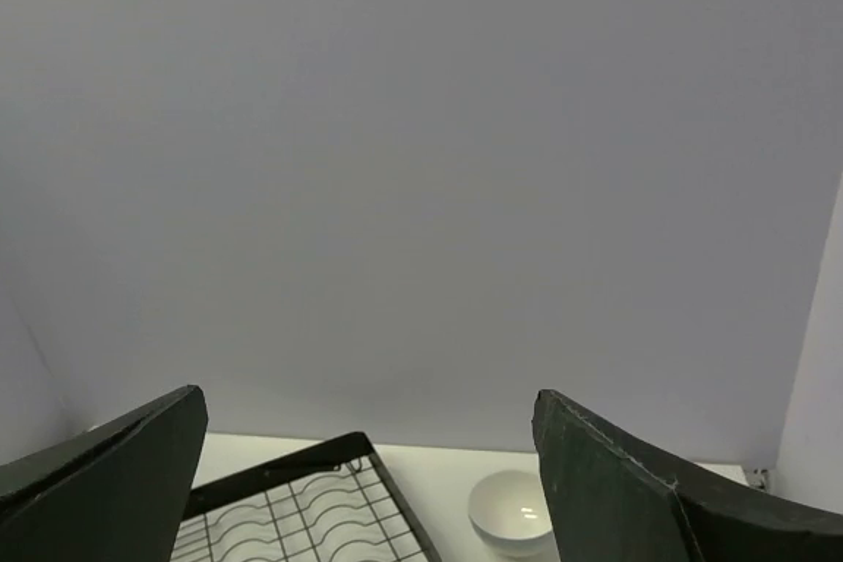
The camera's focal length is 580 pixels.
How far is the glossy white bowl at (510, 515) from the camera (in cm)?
73.9
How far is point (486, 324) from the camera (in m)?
0.76
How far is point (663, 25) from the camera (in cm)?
54.0
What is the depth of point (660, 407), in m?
0.75
